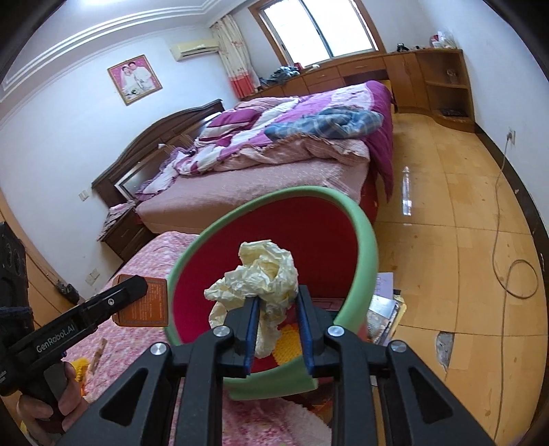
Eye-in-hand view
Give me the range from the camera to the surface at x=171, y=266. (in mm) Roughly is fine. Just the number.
346

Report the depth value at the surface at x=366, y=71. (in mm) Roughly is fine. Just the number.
1801

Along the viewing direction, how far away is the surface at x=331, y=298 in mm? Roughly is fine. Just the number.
383

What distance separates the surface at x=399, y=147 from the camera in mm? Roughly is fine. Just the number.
1374

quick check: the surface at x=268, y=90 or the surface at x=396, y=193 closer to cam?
surface at x=396, y=193

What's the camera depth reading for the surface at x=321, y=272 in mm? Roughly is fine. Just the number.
352

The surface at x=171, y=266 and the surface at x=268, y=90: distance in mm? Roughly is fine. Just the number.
3236

